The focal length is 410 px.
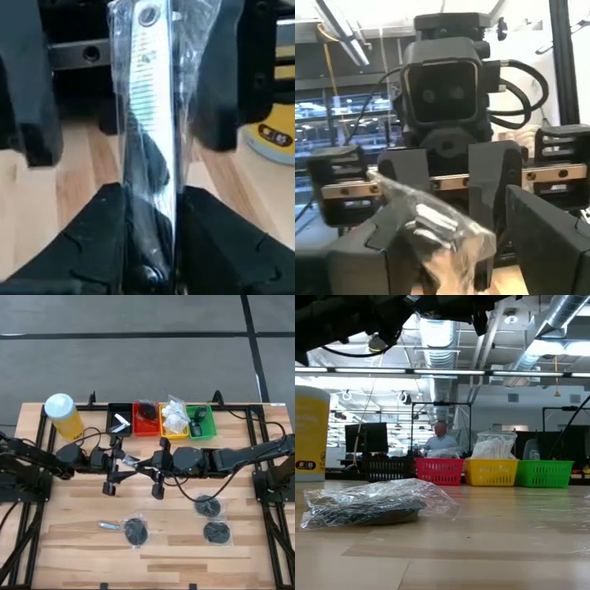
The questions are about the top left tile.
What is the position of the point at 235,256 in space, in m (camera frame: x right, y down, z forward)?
(0.014, 0.018, 0.070)

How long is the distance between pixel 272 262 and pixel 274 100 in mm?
103

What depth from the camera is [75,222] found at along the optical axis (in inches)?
3.19

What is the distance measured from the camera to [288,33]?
0.157m

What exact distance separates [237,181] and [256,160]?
0.048 m

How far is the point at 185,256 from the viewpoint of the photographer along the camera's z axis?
9.4 centimetres

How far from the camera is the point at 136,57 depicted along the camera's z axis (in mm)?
107

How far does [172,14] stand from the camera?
0.361 ft

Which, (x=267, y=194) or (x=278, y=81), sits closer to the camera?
(x=278, y=81)

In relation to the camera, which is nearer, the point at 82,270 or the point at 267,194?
the point at 82,270

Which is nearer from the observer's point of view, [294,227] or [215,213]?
[215,213]

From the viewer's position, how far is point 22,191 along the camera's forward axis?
1.453 feet

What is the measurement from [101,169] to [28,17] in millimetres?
359

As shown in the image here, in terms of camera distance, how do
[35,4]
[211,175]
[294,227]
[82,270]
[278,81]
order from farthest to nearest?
[211,175]
[294,227]
[278,81]
[35,4]
[82,270]

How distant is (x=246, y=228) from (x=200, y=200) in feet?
0.054

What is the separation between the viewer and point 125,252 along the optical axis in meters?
0.093

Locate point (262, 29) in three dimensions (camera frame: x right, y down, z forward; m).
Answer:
(0.039, -0.040, 0.141)

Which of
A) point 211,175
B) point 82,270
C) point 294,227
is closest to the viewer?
point 82,270

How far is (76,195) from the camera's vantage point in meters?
0.446

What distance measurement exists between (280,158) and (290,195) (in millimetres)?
49

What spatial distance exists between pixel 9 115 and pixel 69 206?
11.84 inches

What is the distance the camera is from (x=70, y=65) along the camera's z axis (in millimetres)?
152

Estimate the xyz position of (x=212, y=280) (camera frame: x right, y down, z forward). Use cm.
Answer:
(1.2, 2.4, 7.7)
